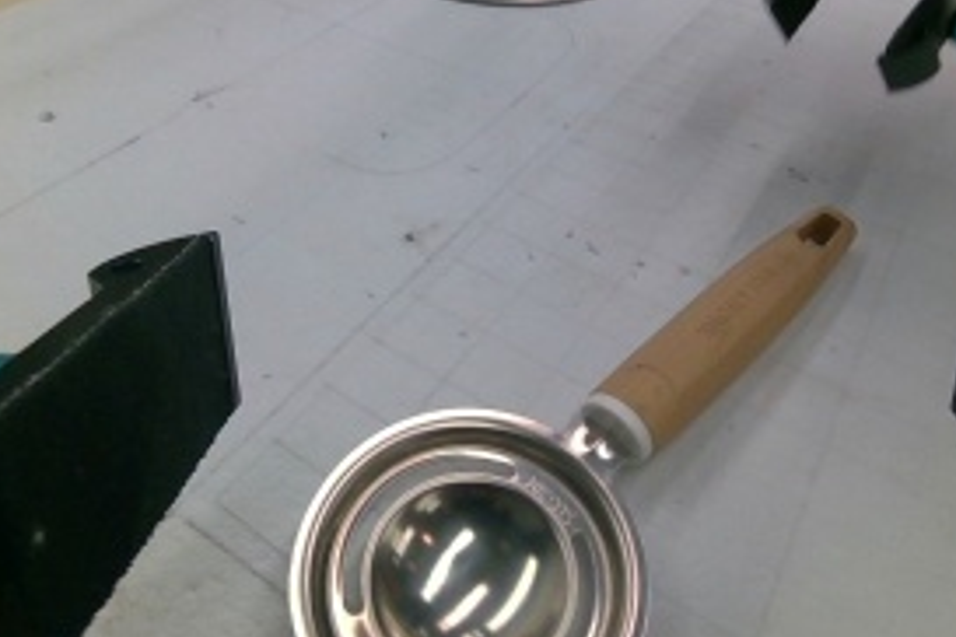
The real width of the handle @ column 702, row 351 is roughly two centimetres.
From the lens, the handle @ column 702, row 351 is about twenty centimetres away.
